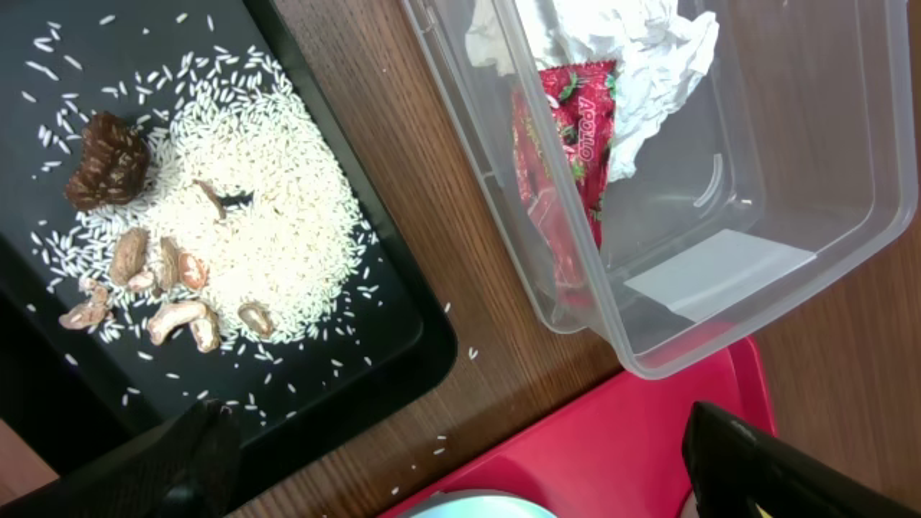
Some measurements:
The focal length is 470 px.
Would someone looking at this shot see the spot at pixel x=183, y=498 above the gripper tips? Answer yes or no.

no

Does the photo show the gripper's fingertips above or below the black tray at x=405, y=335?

below

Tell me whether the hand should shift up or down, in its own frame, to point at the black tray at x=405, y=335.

down

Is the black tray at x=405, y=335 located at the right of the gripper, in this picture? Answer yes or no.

no

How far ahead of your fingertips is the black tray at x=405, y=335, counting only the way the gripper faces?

16.3 centimeters

